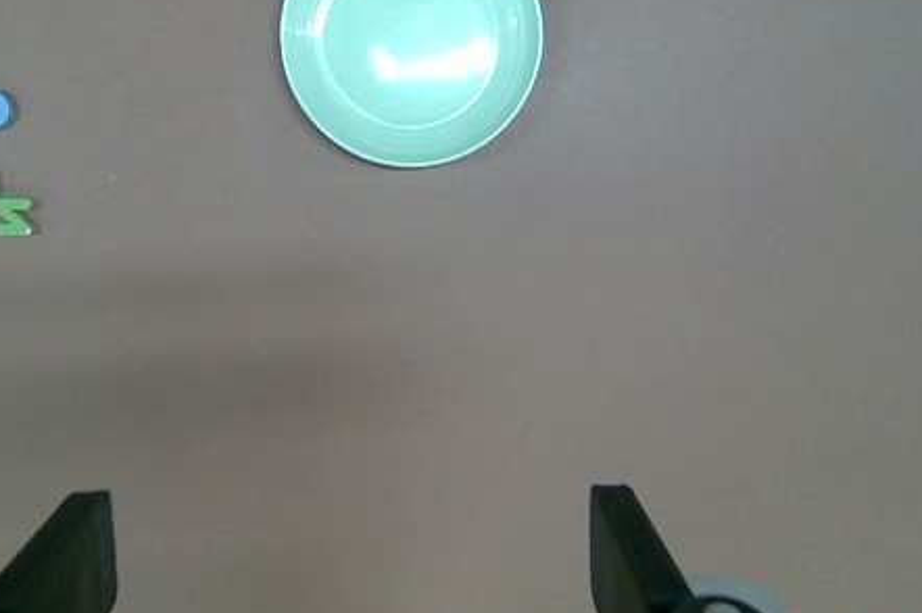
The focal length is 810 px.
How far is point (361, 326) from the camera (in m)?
0.649
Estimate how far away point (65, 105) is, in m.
0.636
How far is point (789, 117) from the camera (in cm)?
63.7
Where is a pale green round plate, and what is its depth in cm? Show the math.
Location: (411, 28)
Edge pixels: (282, 34), (541, 34)
Size in the image = 541 - 282 = 259 px
Physical size ≈ 19.6 cm
Distance from the camera = focal length × physical size / size in the image = 810 × 19.6 / 259 = 61.3 cm
